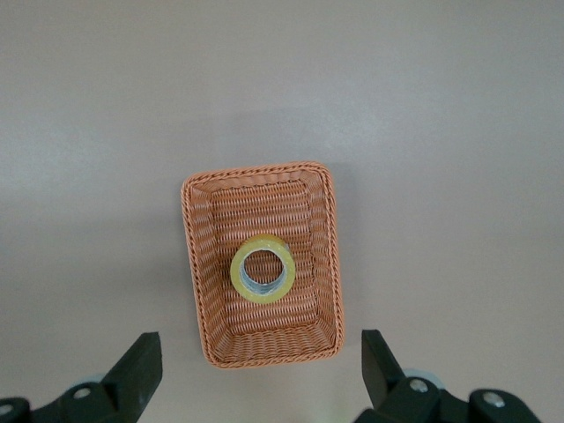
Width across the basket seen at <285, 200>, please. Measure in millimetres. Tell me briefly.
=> Edge to edge, the basket seen at <285, 200> spans 242 millimetres.
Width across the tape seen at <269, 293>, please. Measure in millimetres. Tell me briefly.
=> Edge to edge, the tape seen at <269, 293> spans 108 millimetres.
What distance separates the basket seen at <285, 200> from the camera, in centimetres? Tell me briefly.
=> The basket seen at <285, 200> sits 60.5 centimetres from the camera.
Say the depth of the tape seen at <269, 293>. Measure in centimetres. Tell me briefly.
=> From where the picture was taken, the tape seen at <269, 293> is about 57.7 centimetres away.
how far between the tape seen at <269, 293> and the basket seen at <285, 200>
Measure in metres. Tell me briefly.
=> Straight-line distance, the tape seen at <269, 293> to the basket seen at <285, 200>: 0.162 metres.
